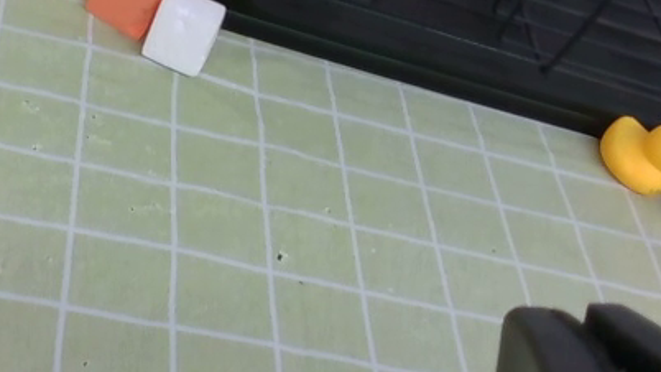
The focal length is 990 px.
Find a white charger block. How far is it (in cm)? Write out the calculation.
Pixel: (188, 20)
Edge pixels: (155, 19), (212, 43)
Size in pixels = sqrt((212 - 155)^2 + (43 - 19)^2) = 62 px
Actual size: about 3.3 cm
Distance = focal length * actual size / size in pixels = 990 * 3.3 / 62 = 52.7 cm
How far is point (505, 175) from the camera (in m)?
0.577
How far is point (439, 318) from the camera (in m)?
0.482
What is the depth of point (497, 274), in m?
0.518
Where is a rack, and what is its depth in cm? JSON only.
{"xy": [612, 41], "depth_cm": 68.7}
